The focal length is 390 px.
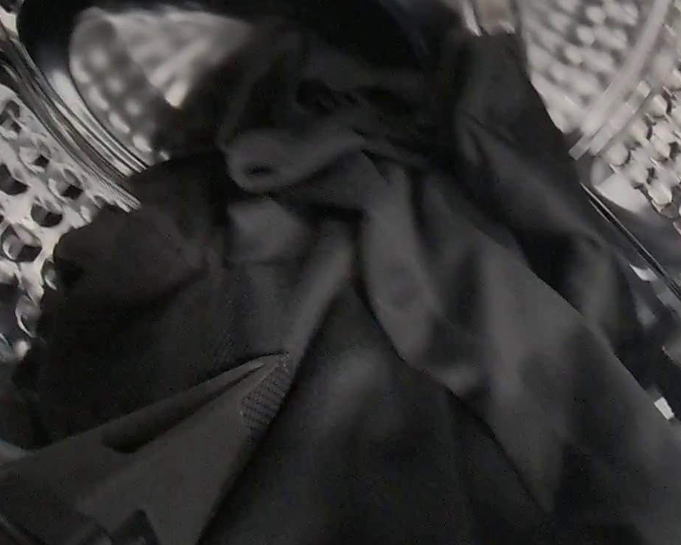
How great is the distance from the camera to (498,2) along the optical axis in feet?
0.546

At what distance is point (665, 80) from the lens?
19.2cm

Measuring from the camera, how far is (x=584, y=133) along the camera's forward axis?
0.820 ft

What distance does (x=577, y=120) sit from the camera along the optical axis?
0.244m

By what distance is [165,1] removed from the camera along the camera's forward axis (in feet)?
0.617

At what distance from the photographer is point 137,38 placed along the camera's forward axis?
0.210m

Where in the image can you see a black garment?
[350,250]

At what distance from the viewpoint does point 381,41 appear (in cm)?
18.3

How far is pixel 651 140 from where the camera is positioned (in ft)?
0.703
